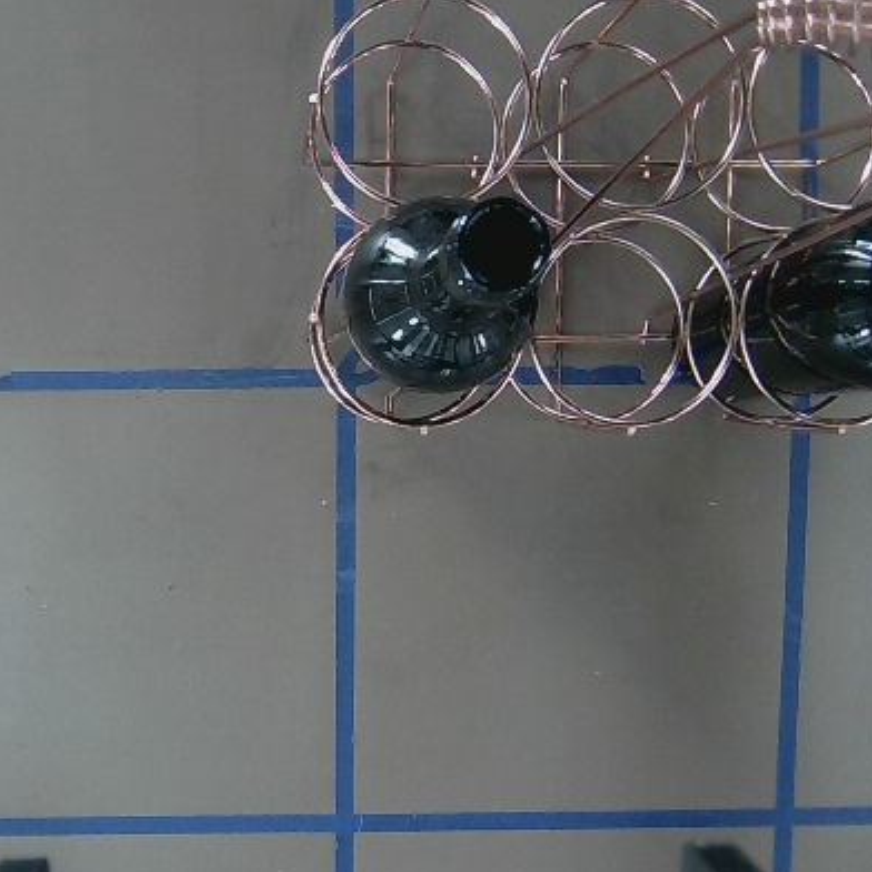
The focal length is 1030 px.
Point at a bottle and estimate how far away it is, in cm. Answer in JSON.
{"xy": [443, 272], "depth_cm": 30.2}
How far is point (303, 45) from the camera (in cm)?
52.0
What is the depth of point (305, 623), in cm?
54.6
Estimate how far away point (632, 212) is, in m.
0.42
